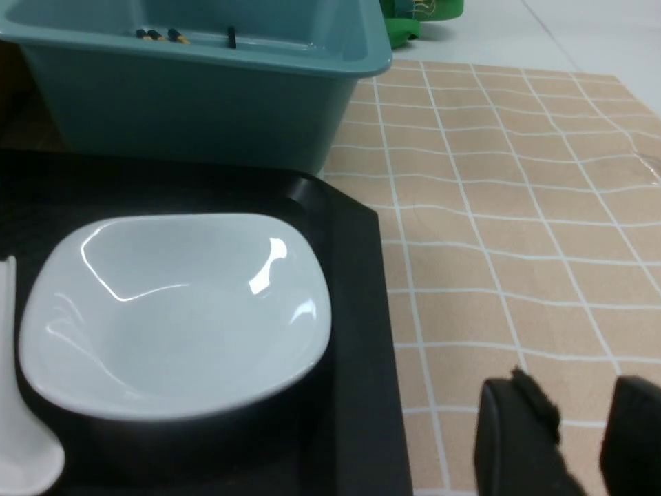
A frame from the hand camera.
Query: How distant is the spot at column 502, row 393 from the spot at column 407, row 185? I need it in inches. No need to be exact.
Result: Just about 14 in.
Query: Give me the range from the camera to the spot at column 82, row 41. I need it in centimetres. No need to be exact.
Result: That's 33 cm.
